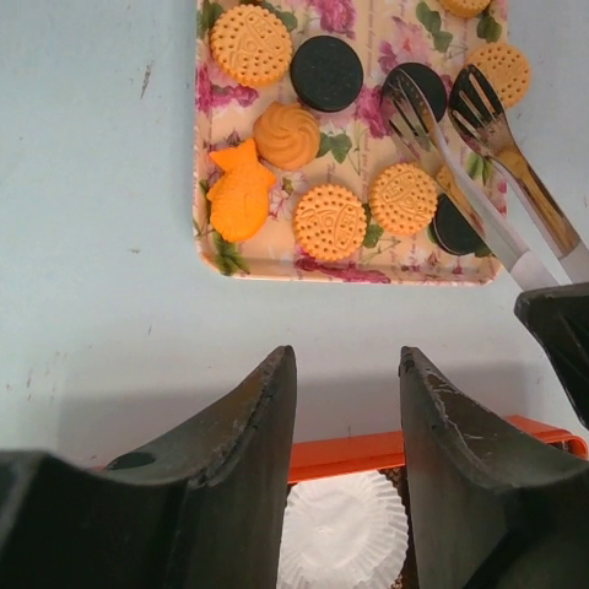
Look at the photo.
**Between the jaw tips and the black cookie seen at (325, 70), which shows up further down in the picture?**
the jaw tips

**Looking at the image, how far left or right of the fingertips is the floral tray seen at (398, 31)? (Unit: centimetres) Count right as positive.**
+3.4

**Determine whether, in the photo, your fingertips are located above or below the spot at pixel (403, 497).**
above

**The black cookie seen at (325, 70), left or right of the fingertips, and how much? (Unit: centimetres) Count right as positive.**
-1.4

